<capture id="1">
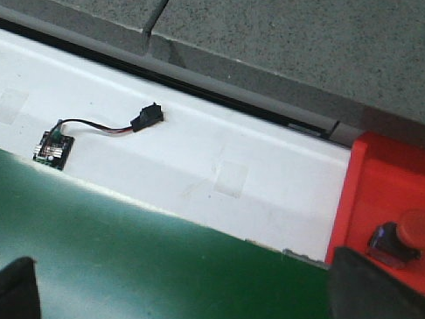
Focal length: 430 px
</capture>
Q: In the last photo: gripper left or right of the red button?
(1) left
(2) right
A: (1) left
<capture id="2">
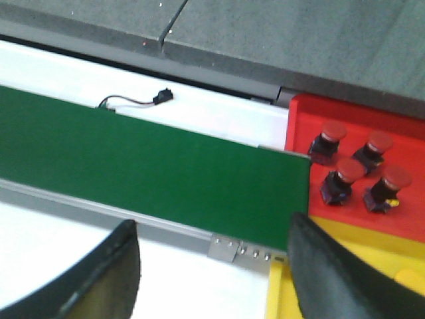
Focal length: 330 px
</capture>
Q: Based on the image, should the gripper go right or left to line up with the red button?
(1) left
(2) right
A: (2) right
